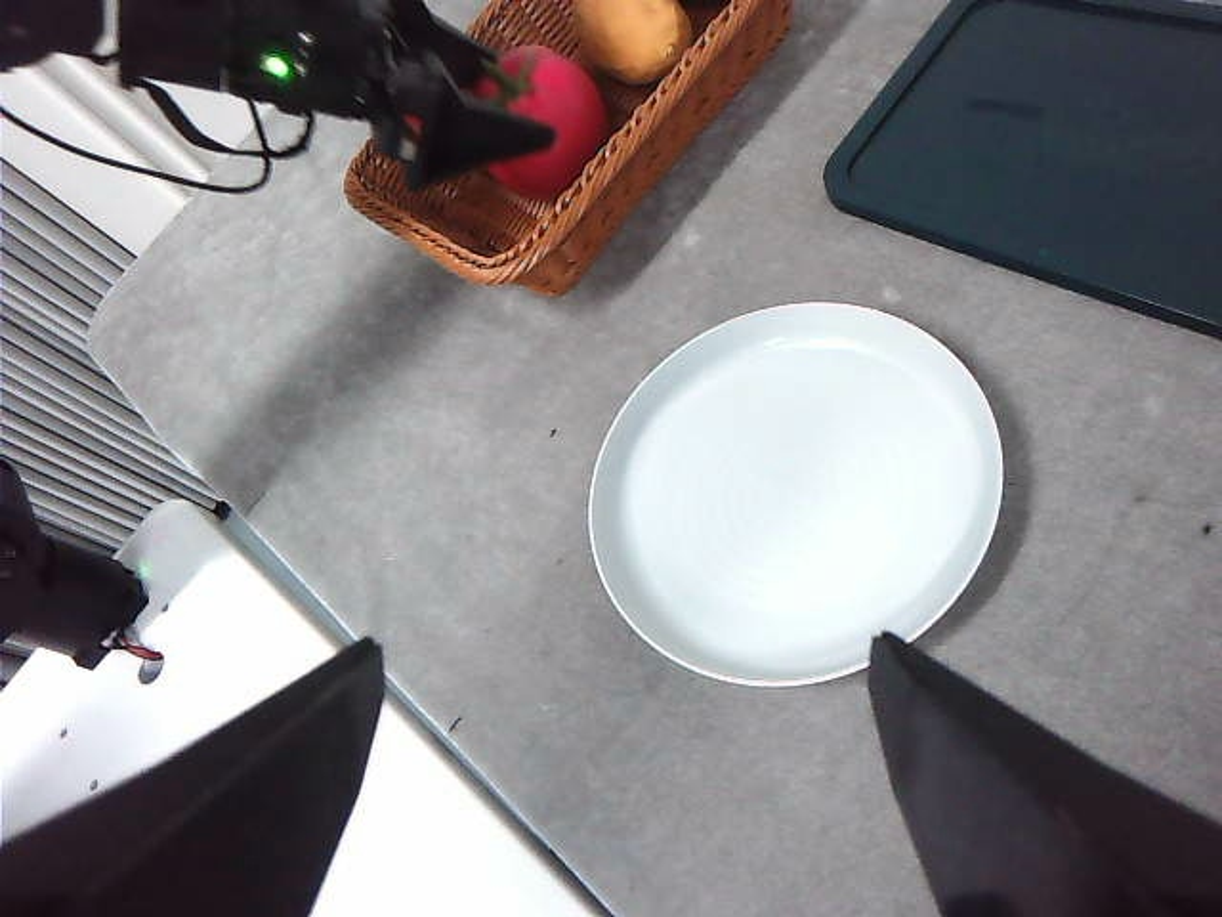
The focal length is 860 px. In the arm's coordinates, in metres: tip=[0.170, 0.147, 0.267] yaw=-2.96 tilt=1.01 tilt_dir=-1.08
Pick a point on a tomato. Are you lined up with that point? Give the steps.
Tomato: at (556, 119)
Going straight down, the gripper lands at: (921, 872)
Gap right in the image ≈ -0.117 m
Gap up in the image ≈ 0.376 m
Image right, in the arm's axes = (cos(yaw), sin(yaw)) = (cos(-2.96), sin(-2.96)) = (-0.984, -0.181)
Image up, in the arm's axes = (-sin(yaw), cos(yaw)) = (0.181, -0.984)
Move = gap right × image right + gap up × image up = -0.117 × (-0.984, -0.181) + 0.376 × (0.181, -0.984) = (0.183, -0.349) m
Goal = tip + move = (0.170, 0.147) + (0.183, -0.349) = (0.353, -0.202) m
Distance to move = √(0.183² + (-0.349)²) = 0.394 m
Lined up (within 0.02 m)? 0.394 ≥ 0.02, so no
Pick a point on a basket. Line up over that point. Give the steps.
Basket: at (556, 230)
Going straight down, the gripper lands at: (921, 872)
Gap right in the image ≈ -0.120 m
Gap up in the image ≈ 0.303 m
Image right, in the arm's axes = (cos(yaw), sin(yaw)) = (cos(-2.96), sin(-2.96)) = (-0.984, -0.181)
Image up, in the arm's axes = (-sin(yaw), cos(yaw)) = (0.181, -0.984)
Move = gap right × image right + gap up × image up = -0.120 × (-0.984, -0.181) + 0.303 × (0.181, -0.984) = (0.173, -0.276) m
Goal = tip + move = (0.170, 0.147) + (0.173, -0.276) = (0.343, -0.129) m
Distance to move = √(0.173² + (-0.276)²) = 0.326 m
Lined up to begin with (within 0.02 m)? 0.326 ≥ 0.02, so no
